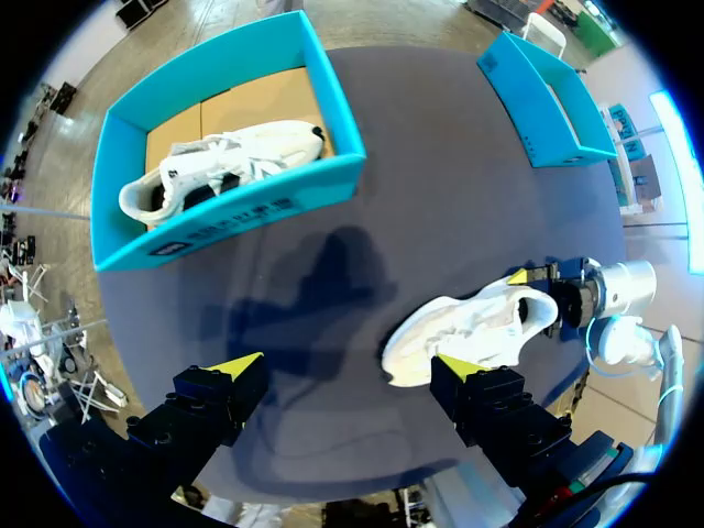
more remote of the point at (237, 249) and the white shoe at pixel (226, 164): the point at (237, 249)
